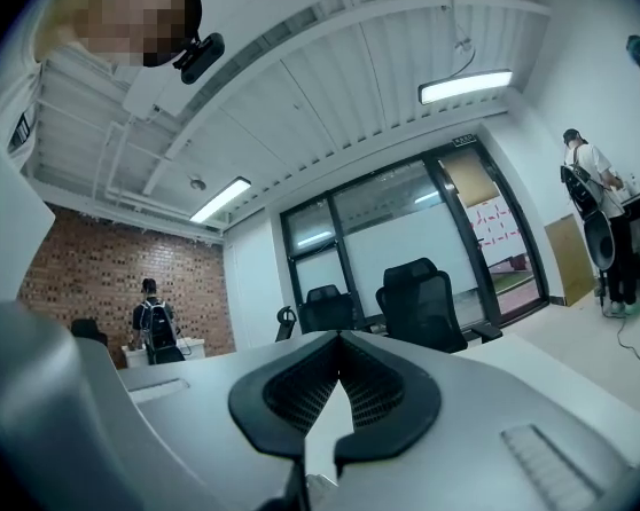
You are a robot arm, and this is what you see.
The photo places the spot at x=488, y=237 at a depth of 1.7 metres.
Of the spot at x=447, y=217 and the spot at x=307, y=194, the more distant from the viewpoint is the spot at x=307, y=194.
Comparing the spot at x=411, y=303 with the spot at x=359, y=242, the nearer to the camera is the spot at x=411, y=303.
